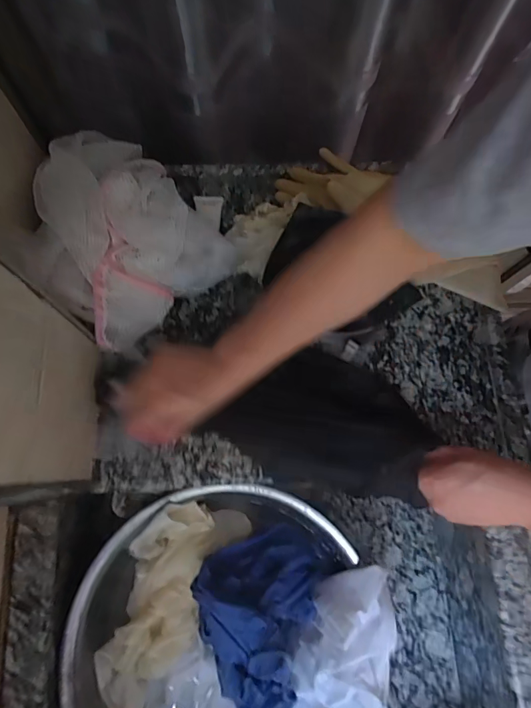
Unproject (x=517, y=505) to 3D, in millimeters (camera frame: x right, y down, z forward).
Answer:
(220, 132, 367)

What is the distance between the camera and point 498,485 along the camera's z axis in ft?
1.220

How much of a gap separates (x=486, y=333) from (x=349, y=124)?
15.31 inches

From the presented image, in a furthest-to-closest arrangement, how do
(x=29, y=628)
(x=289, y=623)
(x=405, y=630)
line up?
(x=405, y=630) → (x=289, y=623) → (x=29, y=628)

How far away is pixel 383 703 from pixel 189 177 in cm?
63.9

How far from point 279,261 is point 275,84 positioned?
34.9cm

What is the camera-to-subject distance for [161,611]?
1.692 feet

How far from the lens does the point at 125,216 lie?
0.470m

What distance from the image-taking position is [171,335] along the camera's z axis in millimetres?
501

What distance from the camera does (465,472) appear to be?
385 mm

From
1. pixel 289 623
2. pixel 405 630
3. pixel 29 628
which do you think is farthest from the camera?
pixel 405 630

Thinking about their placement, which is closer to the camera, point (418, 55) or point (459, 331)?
point (459, 331)

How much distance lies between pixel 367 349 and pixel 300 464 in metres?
0.160

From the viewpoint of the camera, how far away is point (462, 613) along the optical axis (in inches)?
21.56

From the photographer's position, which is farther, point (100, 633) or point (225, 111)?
point (225, 111)

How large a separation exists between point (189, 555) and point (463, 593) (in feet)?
1.163

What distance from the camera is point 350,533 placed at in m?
0.603

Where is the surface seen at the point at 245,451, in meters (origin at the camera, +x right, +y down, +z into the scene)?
(-0.023, 0.109, 0.471)

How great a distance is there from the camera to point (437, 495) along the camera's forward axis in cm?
39.9

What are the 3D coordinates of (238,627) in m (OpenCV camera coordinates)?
(-0.029, 0.297, 0.456)

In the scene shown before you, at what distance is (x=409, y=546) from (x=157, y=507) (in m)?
0.363

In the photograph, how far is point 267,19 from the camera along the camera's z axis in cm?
59.6

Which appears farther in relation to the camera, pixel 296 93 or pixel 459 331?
pixel 296 93
